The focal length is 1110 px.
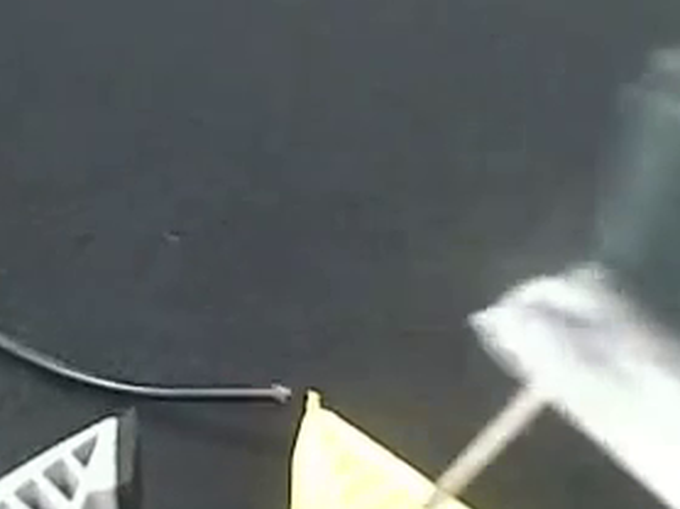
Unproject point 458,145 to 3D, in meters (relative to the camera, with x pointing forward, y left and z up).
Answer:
(0.306, -0.031, 0.029)

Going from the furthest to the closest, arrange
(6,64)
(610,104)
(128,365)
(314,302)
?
1. (610,104)
2. (6,64)
3. (314,302)
4. (128,365)

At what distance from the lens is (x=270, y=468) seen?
0.226 m

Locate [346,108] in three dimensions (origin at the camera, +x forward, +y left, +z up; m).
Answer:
(0.307, -0.002, 0.040)

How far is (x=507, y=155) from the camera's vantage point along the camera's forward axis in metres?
0.308

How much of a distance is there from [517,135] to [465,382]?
8.9 centimetres

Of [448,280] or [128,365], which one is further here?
[448,280]

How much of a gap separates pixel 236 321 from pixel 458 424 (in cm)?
5.3

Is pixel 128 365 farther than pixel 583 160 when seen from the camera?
No

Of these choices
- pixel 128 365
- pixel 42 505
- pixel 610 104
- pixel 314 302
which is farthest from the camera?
pixel 610 104

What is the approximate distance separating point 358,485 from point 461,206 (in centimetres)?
18.0

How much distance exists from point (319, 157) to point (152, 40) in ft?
0.203

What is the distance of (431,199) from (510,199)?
21mm

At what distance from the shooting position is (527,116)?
0.321m

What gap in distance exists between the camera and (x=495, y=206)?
0.293 meters

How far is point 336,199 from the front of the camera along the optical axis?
0.283 metres

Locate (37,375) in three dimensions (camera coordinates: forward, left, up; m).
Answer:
(0.229, 0.063, -0.026)

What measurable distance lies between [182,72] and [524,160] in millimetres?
96

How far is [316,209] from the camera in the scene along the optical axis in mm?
279

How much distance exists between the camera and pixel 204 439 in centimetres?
22.8

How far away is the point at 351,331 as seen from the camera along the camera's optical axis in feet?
0.838

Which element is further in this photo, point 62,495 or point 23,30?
point 23,30

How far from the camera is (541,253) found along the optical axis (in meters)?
0.286
